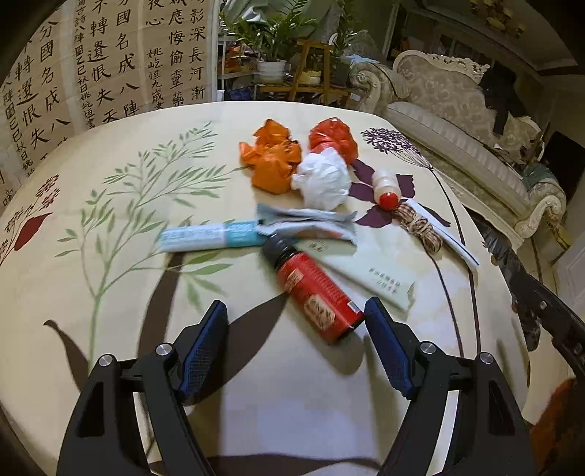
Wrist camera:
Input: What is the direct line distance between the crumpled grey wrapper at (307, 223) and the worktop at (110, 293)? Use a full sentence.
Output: Measured in 3D, the distance from the crumpled grey wrapper at (307, 223) to the worktop at (110, 293) is 14.6 centimetres.
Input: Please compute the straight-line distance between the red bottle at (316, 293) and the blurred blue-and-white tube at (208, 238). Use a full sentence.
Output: Taking depth into account, the red bottle at (316, 293) and the blurred blue-and-white tube at (208, 238) are 7.7 centimetres apart.
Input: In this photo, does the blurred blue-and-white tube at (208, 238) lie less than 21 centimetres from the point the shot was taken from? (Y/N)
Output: Y
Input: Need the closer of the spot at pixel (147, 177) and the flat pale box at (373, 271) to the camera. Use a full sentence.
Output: The nearer to the camera, of the spot at pixel (147, 177) and the flat pale box at (373, 271), is the flat pale box at (373, 271).
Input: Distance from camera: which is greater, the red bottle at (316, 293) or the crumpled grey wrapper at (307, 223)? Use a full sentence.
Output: Of the red bottle at (316, 293) and the crumpled grey wrapper at (307, 223), the camera is farther from the crumpled grey wrapper.
